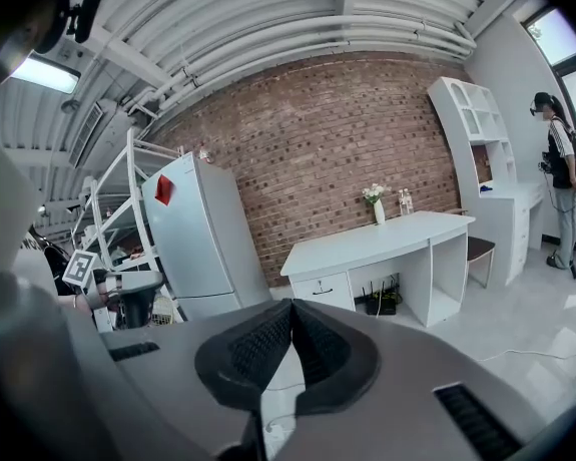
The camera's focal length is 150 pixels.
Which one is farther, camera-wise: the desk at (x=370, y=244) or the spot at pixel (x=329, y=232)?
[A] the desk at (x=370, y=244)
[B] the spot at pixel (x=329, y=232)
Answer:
[B]
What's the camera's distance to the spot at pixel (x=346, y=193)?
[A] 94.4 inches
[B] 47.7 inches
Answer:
[B]
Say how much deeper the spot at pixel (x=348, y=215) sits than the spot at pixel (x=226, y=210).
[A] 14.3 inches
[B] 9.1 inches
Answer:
[B]
